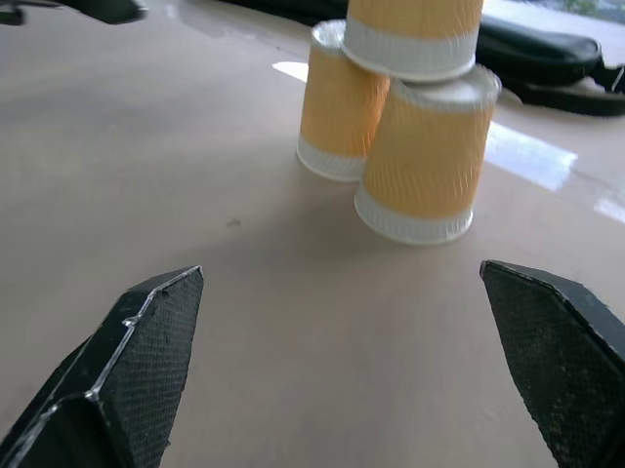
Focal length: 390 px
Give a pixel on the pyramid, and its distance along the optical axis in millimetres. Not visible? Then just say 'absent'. (410, 126), 186 mm
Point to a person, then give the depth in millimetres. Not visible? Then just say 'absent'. absent
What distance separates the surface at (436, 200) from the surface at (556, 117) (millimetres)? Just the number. 215
